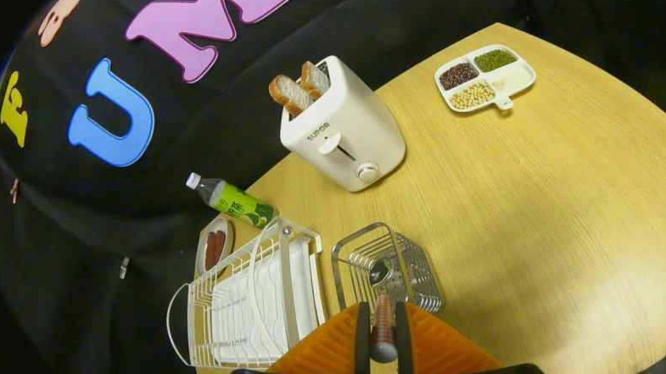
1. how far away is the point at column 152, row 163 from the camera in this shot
0.724 m
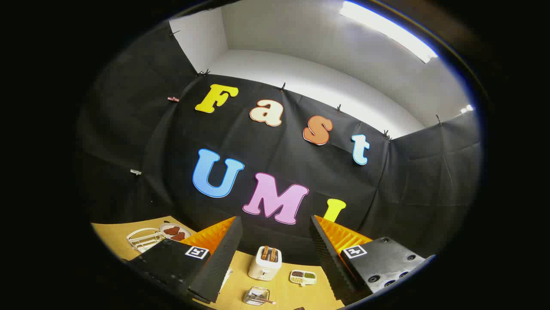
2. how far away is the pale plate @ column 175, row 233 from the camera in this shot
0.542 m
